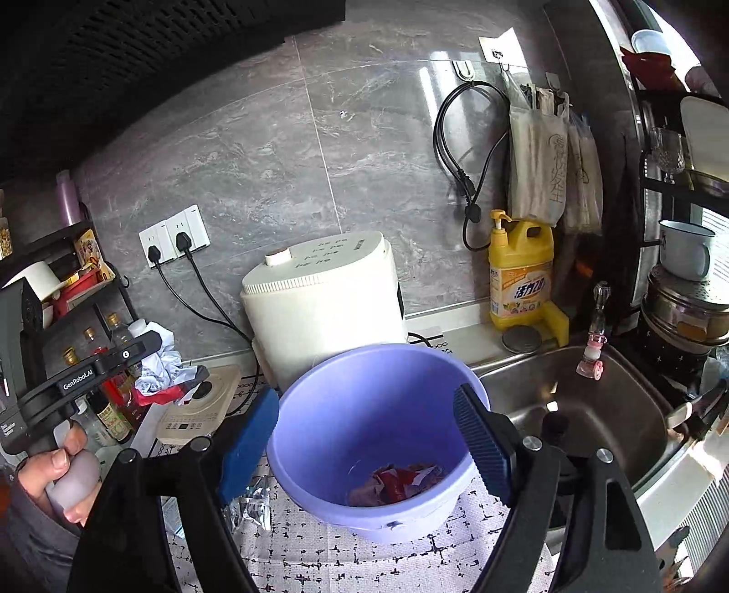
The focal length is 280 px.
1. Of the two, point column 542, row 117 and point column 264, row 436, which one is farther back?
My answer is point column 542, row 117.
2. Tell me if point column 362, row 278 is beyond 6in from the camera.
Yes
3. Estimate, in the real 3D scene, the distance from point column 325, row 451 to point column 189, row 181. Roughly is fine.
Just about 21in.
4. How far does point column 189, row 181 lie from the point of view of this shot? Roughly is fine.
That's 17in.
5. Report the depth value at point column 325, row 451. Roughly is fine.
Point column 325, row 451 sits about 12in away.
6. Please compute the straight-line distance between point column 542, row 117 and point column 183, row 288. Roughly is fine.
About 32in.
